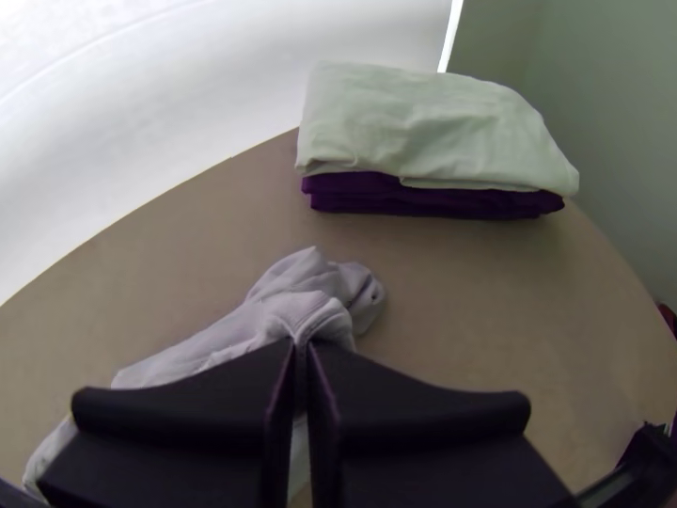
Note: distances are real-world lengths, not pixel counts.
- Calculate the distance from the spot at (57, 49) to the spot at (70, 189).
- Roughly 18.5 centimetres.
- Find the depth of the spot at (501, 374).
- Roughly 27.5 centimetres.
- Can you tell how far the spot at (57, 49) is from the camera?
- Roughly 18.3 centimetres.
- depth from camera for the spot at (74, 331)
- Roughly 24.7 centimetres.
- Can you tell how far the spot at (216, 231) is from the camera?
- Roughly 33.2 centimetres.
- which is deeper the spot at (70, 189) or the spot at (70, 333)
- The spot at (70, 189).
